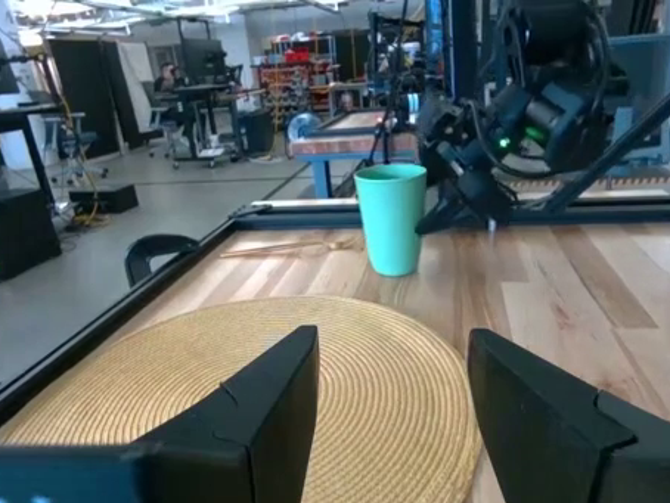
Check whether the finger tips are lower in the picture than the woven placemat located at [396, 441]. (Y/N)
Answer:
N.
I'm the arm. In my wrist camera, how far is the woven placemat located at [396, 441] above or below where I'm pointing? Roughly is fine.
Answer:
Down by 17 cm.
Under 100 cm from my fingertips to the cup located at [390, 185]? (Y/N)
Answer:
Y.
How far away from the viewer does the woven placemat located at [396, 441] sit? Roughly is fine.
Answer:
33 cm.
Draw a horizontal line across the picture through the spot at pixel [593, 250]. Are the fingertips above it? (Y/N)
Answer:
N.
